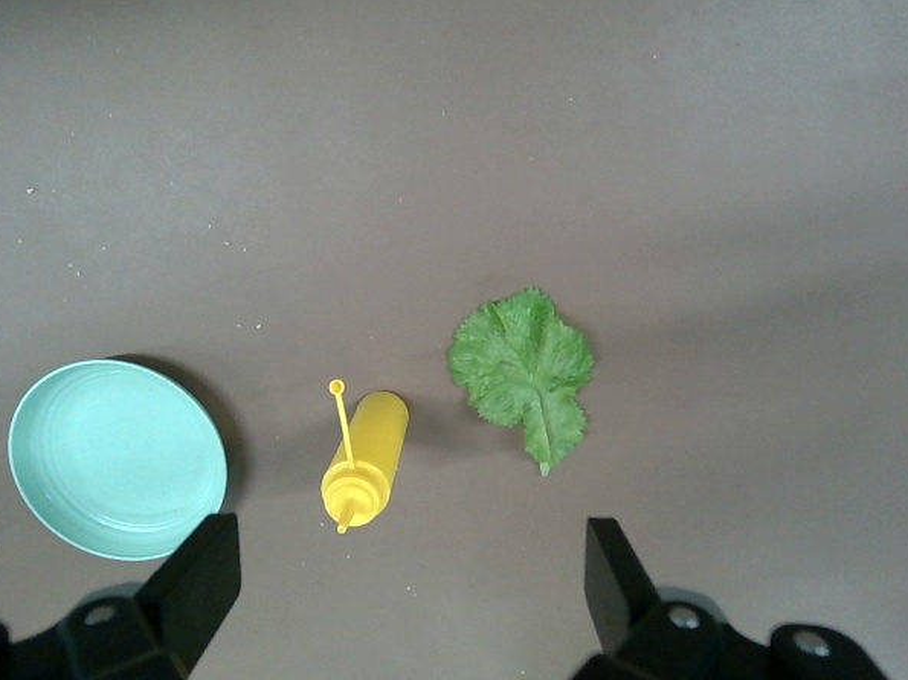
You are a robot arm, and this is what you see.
Q: Approaching the lettuce leaf to sweep it apart from the yellow squeeze bottle at pixel (356,485): come at it from the right or left, in camera terms?
A: left
Q: Drawing a vertical line through the yellow squeeze bottle at pixel (356,485), how many of the lettuce leaf and the yellow squeeze bottle at pixel (356,485) lie strictly to its right in the picture: one or none?
A: one
